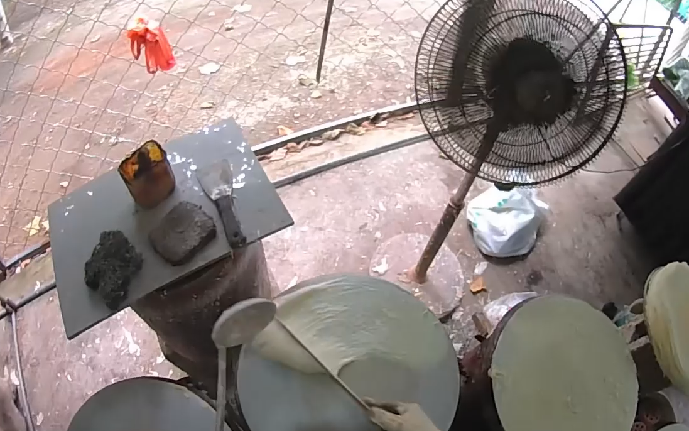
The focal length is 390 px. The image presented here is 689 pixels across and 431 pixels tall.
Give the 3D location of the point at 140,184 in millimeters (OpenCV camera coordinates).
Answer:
(-366, -67, 625)

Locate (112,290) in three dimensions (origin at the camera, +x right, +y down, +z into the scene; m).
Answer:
(-0.398, 0.111, 0.562)

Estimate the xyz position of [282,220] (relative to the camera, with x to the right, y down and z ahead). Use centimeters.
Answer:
(-11.2, 0.7, 69.4)

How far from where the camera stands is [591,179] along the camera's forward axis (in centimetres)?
231.0

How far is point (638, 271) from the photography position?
200.8 centimetres

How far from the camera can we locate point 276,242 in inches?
67.80

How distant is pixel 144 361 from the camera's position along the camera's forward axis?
1.332m

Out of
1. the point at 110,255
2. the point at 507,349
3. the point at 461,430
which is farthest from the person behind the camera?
the point at 461,430

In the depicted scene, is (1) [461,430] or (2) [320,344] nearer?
(2) [320,344]

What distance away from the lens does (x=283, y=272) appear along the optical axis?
163.9cm

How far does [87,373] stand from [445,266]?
164.9 centimetres

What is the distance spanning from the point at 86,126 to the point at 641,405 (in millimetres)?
3626

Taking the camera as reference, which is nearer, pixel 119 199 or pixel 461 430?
pixel 119 199

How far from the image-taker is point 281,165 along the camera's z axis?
1.974 m

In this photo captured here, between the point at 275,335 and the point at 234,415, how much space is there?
0.609ft

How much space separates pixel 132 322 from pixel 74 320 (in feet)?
3.296

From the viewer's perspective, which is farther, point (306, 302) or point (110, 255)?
point (306, 302)

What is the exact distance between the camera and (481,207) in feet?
6.018

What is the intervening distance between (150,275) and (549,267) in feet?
6.094

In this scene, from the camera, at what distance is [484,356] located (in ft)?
2.269

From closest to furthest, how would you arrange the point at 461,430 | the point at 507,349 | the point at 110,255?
the point at 110,255
the point at 507,349
the point at 461,430

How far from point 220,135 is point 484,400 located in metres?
0.774

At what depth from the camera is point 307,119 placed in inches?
92.35
